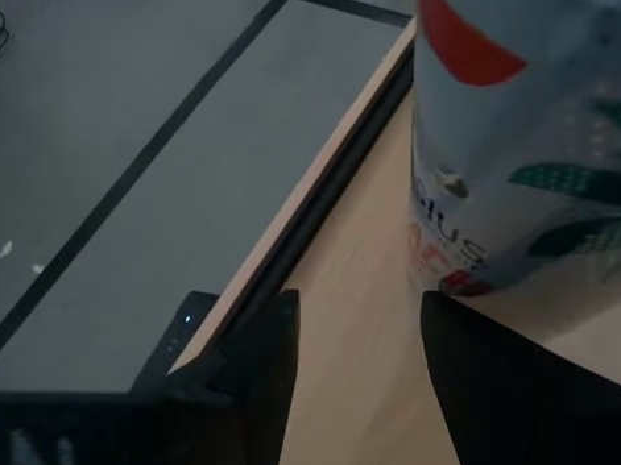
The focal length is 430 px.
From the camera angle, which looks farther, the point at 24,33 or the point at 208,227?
the point at 24,33

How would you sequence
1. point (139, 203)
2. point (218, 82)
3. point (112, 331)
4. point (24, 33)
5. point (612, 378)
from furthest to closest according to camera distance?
point (24, 33), point (218, 82), point (139, 203), point (112, 331), point (612, 378)

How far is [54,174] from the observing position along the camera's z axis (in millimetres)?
1581

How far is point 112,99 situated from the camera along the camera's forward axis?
169.3 cm

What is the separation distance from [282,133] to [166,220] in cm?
48.5

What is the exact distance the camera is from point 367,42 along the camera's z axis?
1577 millimetres

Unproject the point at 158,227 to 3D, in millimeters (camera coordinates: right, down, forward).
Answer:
(-494, -17, 1409)

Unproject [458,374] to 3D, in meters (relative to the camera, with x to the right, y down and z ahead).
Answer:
(0.029, 0.028, 0.083)

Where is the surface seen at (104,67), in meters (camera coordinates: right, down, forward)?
(-0.845, -0.677, 1.779)

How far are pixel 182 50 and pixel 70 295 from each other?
1036 mm

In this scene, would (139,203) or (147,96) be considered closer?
(139,203)

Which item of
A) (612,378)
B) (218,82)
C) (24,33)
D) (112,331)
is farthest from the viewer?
(24,33)

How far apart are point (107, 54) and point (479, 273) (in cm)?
206.8

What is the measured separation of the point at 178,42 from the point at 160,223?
0.825 metres

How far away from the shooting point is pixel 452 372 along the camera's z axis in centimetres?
8.5

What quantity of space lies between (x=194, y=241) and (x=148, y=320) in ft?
0.897

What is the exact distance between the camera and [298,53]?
1.617 metres

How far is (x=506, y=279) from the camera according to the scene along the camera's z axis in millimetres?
95

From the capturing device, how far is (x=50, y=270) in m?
1.417

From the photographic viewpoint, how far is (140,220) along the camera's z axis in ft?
4.697

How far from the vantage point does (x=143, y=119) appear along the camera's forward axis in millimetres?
1621

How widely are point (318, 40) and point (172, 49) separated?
607 millimetres
